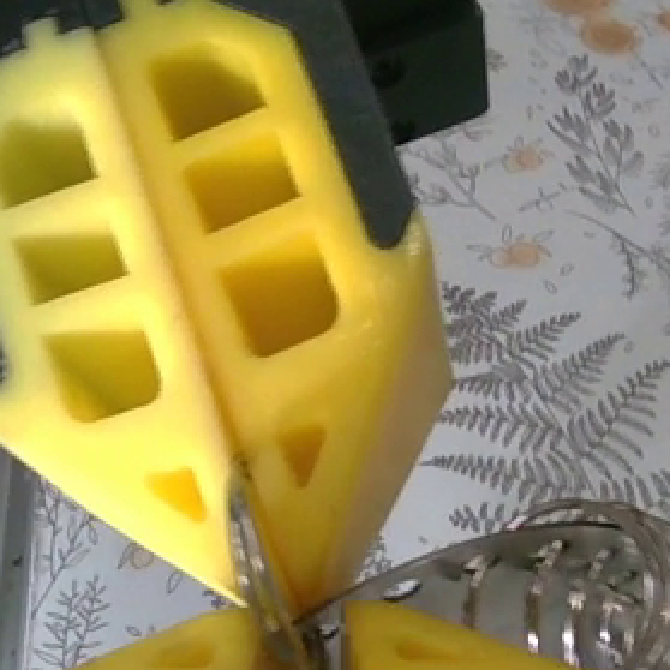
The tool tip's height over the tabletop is 0.195 m.
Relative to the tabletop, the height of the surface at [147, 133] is 0.227 m.
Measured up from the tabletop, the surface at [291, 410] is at 0.213 m.
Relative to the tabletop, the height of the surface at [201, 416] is 0.214 m.
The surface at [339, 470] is 0.208 m above the tabletop.
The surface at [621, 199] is 0.000 m above the tabletop.
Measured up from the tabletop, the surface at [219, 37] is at 0.232 m.
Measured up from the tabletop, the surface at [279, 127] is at 0.227 m.
